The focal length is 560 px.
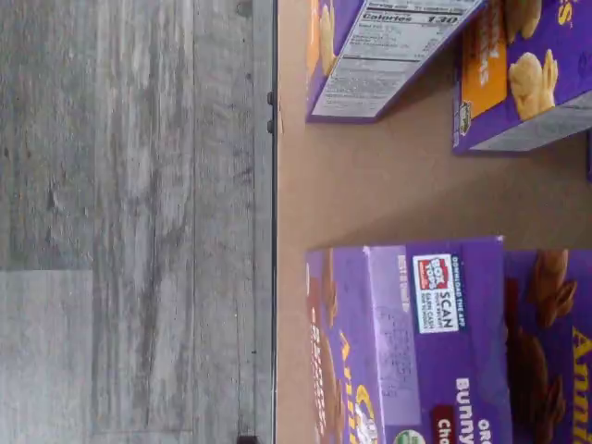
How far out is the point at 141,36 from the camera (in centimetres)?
44.1

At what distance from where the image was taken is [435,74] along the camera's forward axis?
1.284 feet

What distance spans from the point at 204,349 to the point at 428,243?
29.6cm

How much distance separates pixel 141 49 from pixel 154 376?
255 millimetres

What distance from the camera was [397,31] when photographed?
0.741 feet

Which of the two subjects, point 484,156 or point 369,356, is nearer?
point 369,356

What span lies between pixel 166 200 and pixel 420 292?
11.87 inches

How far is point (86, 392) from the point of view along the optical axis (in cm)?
42.5

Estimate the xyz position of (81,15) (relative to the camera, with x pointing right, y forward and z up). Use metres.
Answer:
(-0.173, 0.437, 0.169)

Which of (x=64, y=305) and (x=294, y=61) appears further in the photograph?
(x=64, y=305)

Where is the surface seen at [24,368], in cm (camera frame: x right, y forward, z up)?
(-21.0, 42.1, -10.2)

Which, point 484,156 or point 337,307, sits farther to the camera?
point 484,156

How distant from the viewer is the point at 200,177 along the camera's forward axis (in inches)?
17.40

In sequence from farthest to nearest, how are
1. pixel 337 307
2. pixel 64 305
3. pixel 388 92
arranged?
1. pixel 64 305
2. pixel 388 92
3. pixel 337 307

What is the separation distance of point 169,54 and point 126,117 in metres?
0.06

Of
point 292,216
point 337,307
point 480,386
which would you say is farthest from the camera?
point 292,216

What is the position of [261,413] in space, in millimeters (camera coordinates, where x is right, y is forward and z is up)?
(-33, 439, -142)

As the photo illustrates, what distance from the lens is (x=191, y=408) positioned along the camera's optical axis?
17.06 inches

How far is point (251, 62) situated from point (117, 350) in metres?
0.25

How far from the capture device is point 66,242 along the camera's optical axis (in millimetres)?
429

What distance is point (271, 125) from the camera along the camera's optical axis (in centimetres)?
39.7

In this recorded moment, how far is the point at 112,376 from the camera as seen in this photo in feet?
1.40

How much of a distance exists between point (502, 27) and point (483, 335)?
8.11 inches
